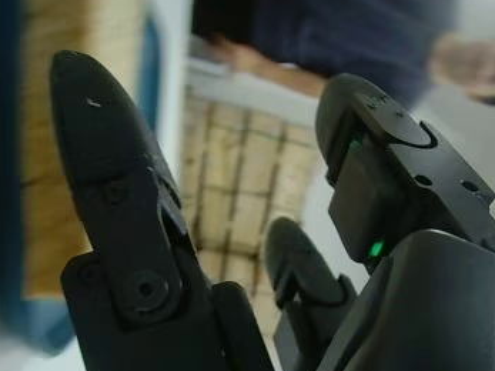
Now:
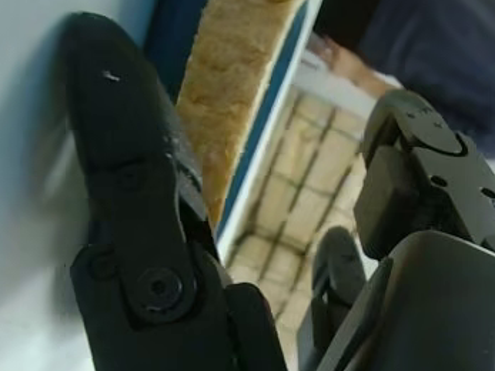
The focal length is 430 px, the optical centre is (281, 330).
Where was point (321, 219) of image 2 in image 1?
[263, 219]
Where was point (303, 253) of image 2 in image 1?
[254, 256]
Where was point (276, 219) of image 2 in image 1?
[220, 229]
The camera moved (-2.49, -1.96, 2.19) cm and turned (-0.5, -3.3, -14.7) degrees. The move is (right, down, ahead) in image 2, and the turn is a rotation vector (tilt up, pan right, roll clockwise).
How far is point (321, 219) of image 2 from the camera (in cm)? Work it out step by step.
Same point in image 1: (263, 219)
Lens distortion: small
With the camera's turn undone = (263, 219) rotated by (0.5, 3.3, 14.7) degrees = (317, 217)
Shift in x = 317 - 321 = -4 px, too small to triangulate
Estimated depth ≈ 313.6 cm
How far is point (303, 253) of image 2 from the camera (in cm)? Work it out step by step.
Same point in image 1: (254, 256)
Lens distortion: small
With the camera's turn undone = (254, 256) rotated by (0.5, 3.3, 14.7) degrees = (299, 251)
Shift in x = 299 - 303 = -4 px, too small to triangulate
Estimated depth ≈ 330.2 cm
